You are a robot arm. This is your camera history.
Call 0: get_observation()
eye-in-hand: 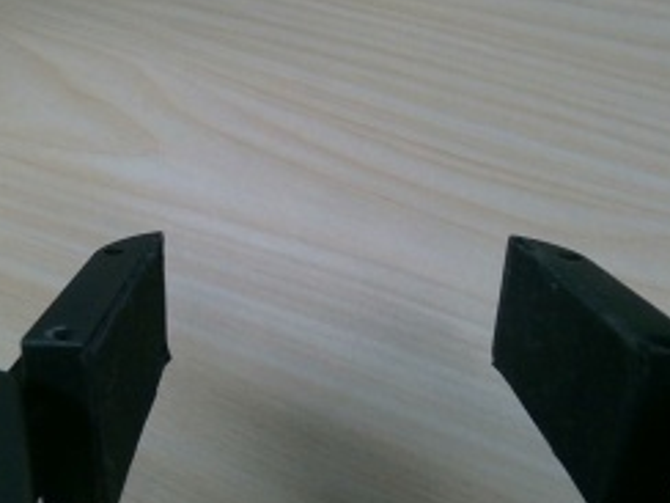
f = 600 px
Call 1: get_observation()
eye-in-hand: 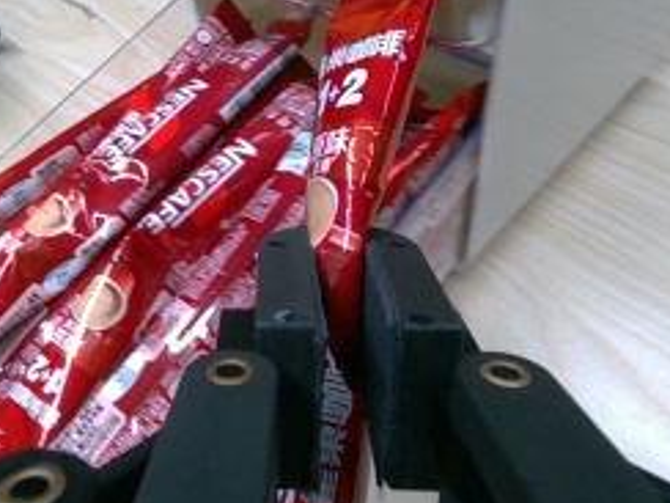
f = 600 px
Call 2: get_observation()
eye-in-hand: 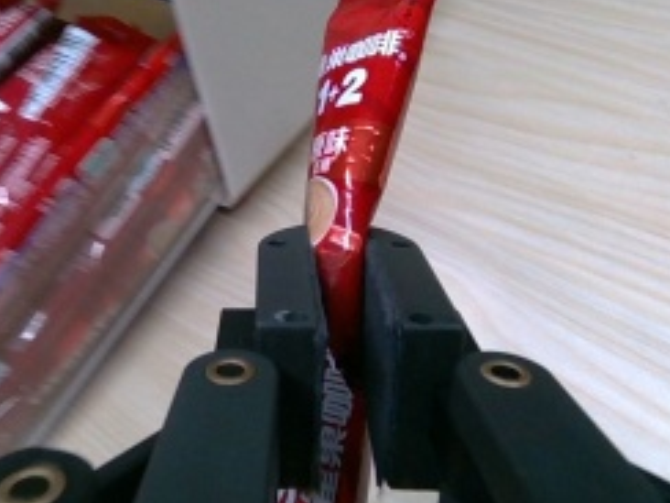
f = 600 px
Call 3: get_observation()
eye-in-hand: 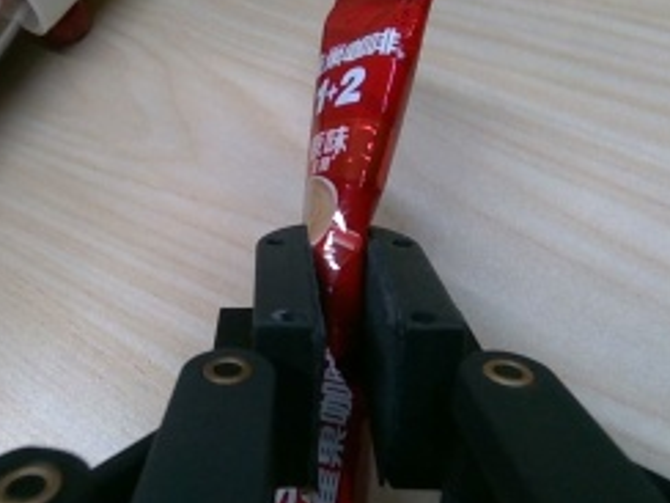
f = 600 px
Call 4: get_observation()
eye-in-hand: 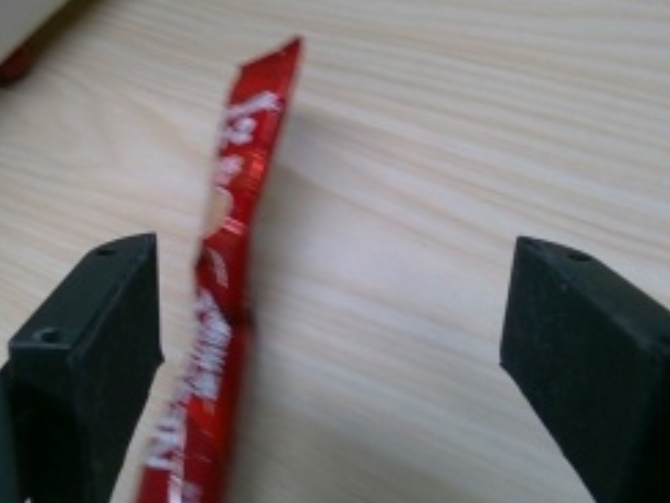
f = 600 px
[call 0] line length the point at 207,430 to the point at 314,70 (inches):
4.6
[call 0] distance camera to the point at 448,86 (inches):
7.5
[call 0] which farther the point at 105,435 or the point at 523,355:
point at 523,355
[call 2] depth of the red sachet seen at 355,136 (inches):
3.7
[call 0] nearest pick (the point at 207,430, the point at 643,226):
point at 207,430
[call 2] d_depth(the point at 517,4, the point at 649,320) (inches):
4.0
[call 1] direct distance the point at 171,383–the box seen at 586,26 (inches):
5.7
